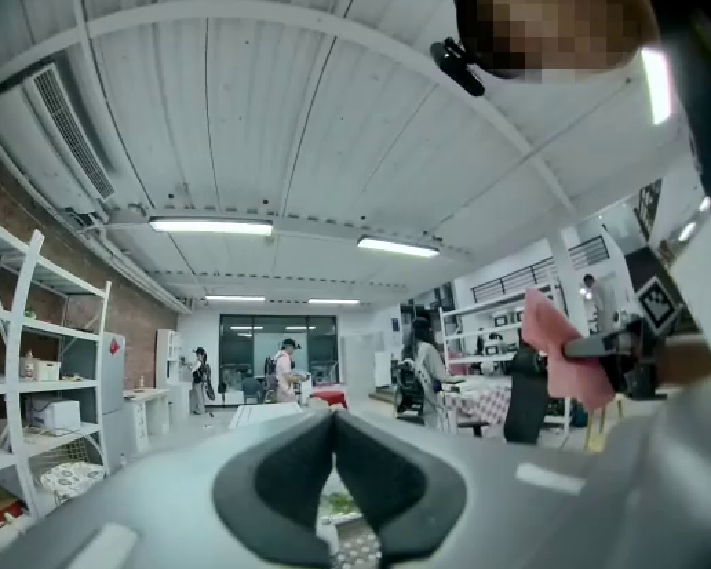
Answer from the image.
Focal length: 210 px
Q: Depth reading at the surface at (x=313, y=270)? [meters]
A: 3.89
Q: Quick one: depth of the surface at (x=226, y=402)? [meters]
A: 4.00
Q: How far do you reckon the surface at (x=160, y=178) is from the surface at (x=161, y=266)? [meters]
A: 2.23
Q: Estimate depth: the surface at (x=160, y=178). [meters]
A: 1.37
Q: Checking: how far is the surface at (x=161, y=266) from my camera right now? [meters]
A: 2.77
Q: Please verify whether the lens is less than 5 meters from the surface at (x=426, y=203). Write 1 for yes and 0 for no.
A: 1
Q: The surface at (x=438, y=194): more than 3.6 meters from the lens or not? Write 1 for yes and 0 for no.
A: 0
